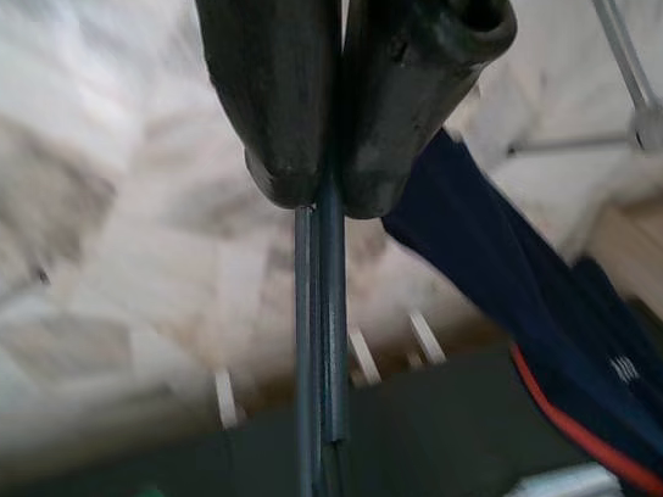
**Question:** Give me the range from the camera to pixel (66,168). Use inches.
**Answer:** I'd say 33.1 in.

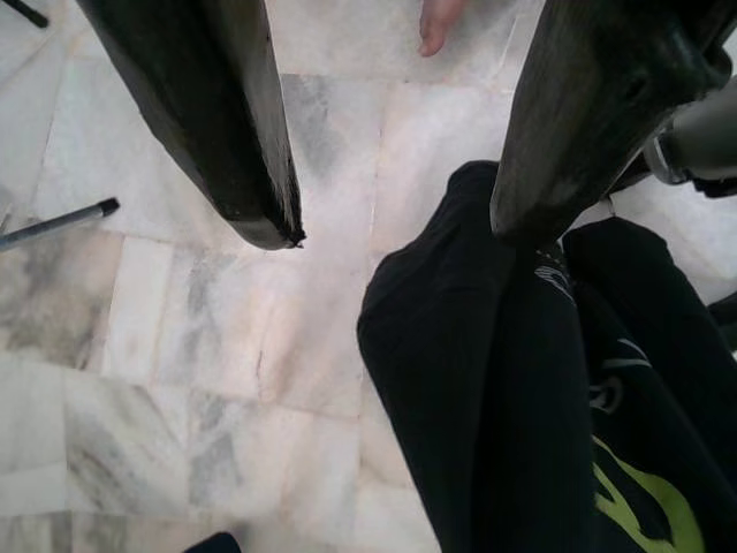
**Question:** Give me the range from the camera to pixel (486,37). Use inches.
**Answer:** I'd say 27.4 in.

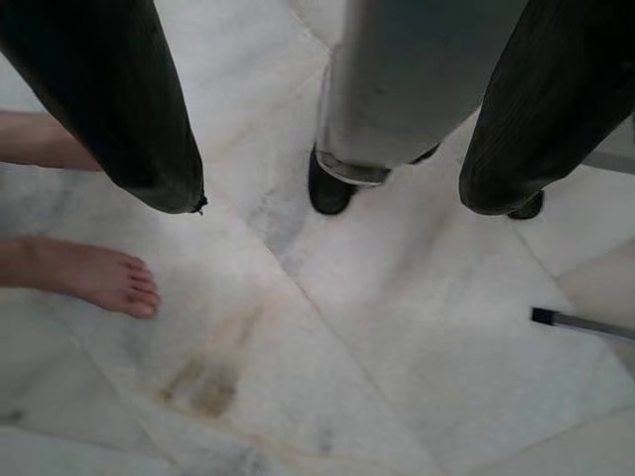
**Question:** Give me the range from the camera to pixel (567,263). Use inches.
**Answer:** I'd say 24.5 in.

